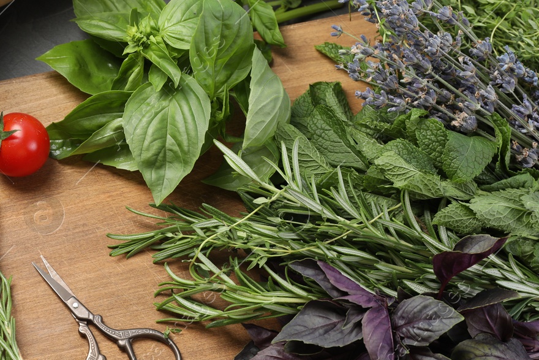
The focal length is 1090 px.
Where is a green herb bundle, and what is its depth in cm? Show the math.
Position in the image: (171, 75)
Endpoints: (50, 129), (335, 5)
Size in the image = √((335 − 50)² + (129 − 5)²) = 311 px
Actual size ≈ 14.8 cm
Distance from the camera = focal length × actual size ÷ size in the image = 1090 × 14.8 ÷ 311 = 51.9 cm
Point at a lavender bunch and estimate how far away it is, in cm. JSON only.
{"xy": [465, 78], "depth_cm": 48.5}
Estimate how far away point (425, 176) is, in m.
0.478
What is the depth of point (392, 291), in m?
0.487
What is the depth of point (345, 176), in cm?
50.7
